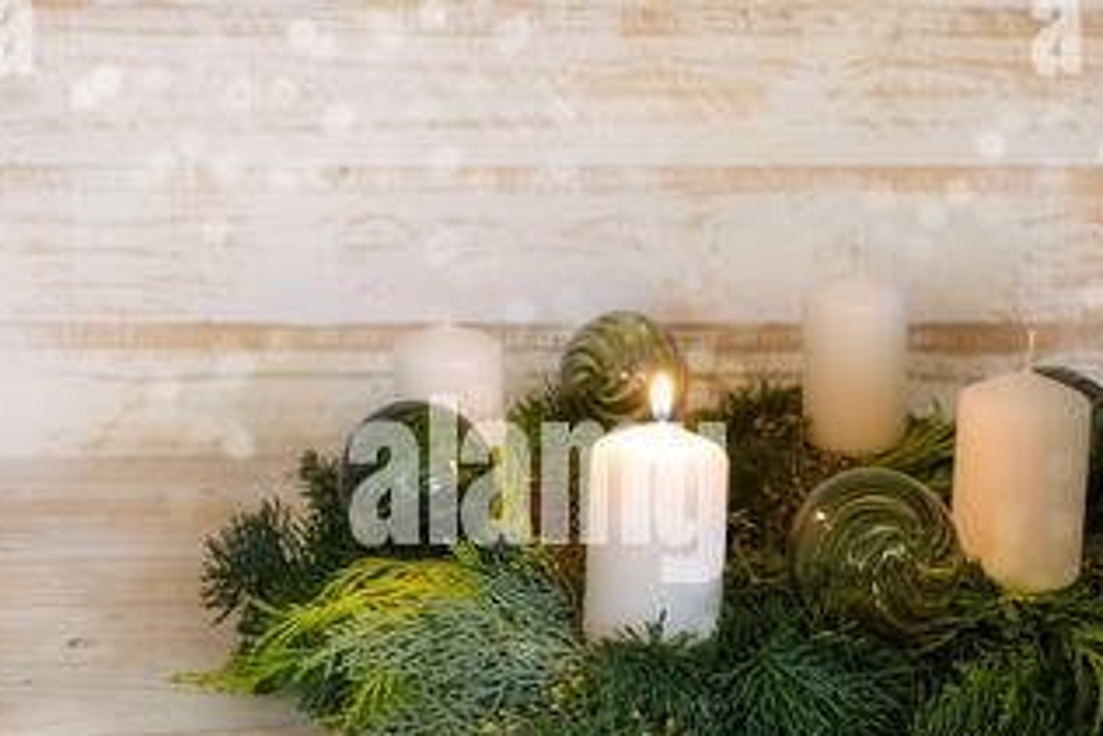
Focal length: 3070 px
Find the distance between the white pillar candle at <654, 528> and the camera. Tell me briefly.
Approximately 1.31 m.
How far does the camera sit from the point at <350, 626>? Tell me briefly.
It's about 1.36 m away.
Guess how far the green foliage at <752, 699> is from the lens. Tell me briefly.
It's 1.28 m away.
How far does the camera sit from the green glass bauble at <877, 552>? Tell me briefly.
Somewhere near 1.33 m.
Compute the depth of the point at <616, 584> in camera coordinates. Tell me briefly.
Estimated at 1.32 m.
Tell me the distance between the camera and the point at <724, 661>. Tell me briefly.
Close to 1.30 m.
